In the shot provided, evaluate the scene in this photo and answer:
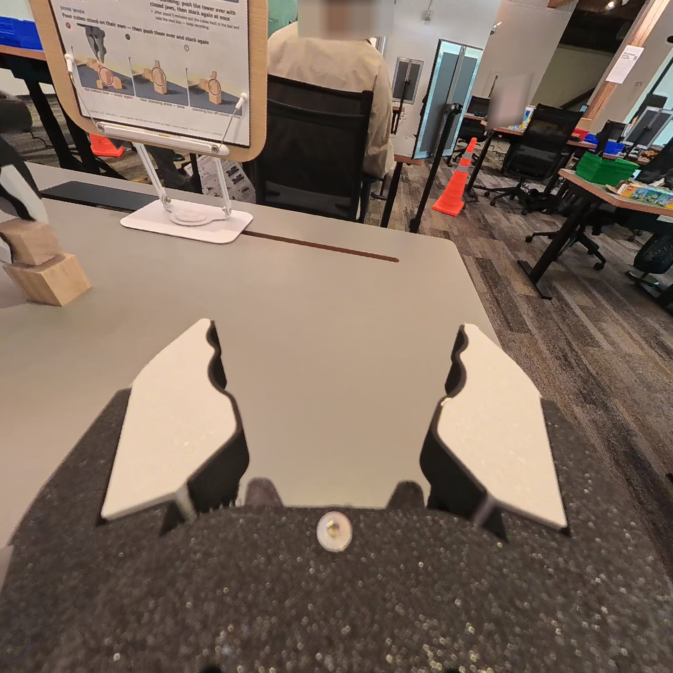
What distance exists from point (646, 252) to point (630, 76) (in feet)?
14.932

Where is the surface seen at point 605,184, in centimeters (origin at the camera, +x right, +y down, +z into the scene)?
(172.4, -97.7, 181.2)

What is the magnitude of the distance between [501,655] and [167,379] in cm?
9.3

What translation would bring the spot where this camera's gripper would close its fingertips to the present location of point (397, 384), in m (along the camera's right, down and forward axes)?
(0.078, 0.070, 0.217)

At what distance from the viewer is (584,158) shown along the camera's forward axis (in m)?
1.921

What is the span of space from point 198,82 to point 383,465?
605mm

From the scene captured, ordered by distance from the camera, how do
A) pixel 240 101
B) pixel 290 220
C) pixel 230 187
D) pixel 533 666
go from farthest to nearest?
pixel 230 187 → pixel 290 220 → pixel 240 101 → pixel 533 666

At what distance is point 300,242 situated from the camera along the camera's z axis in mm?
608

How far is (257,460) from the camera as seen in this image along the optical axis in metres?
0.269

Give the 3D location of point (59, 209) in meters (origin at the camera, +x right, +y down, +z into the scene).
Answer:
(-0.559, -0.257, 0.570)

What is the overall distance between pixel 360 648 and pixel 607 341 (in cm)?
246.9

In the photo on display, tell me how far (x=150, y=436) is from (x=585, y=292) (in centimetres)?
300.5

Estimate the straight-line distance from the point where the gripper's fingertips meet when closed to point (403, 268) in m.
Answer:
0.482

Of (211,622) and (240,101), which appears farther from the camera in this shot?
(240,101)

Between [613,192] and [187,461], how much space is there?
2.480 metres

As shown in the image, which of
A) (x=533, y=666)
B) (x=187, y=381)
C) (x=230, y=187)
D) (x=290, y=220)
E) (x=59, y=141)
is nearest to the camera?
(x=533, y=666)

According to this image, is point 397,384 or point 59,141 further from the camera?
point 59,141

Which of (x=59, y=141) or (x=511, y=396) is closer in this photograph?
(x=511, y=396)

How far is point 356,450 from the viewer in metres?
0.289

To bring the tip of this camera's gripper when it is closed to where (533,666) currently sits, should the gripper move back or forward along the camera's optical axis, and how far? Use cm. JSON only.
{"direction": "back", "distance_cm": 10.7}

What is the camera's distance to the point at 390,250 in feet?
2.094

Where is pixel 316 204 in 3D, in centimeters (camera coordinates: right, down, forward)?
(-9.3, -61.9, 132.5)

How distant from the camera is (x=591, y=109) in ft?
15.311

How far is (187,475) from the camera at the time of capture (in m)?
0.061

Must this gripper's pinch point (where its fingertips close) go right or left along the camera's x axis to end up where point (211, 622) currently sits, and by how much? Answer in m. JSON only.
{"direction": "left", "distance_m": 0.018}

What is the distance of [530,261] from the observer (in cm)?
254.2

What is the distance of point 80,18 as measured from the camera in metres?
0.408
